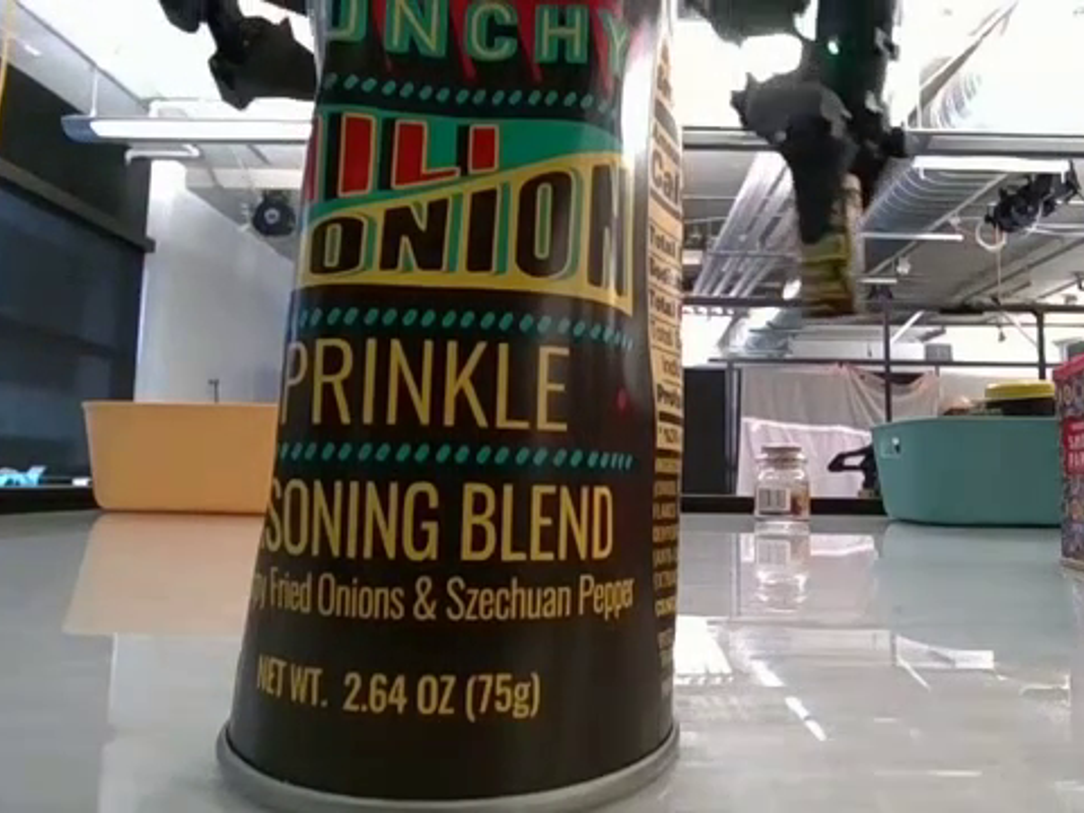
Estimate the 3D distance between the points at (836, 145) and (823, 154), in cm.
2.8
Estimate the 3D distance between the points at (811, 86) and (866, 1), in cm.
9.9
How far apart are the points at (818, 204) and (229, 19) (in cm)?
40.1
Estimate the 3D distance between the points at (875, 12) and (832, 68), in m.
0.04
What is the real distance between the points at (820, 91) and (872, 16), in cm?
9.8
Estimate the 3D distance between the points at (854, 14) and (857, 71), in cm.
3.7
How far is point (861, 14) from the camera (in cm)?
50.9
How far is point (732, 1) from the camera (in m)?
0.55
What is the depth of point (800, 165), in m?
0.53
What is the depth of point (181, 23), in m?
0.43
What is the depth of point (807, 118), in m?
0.47
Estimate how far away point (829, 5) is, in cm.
51.7
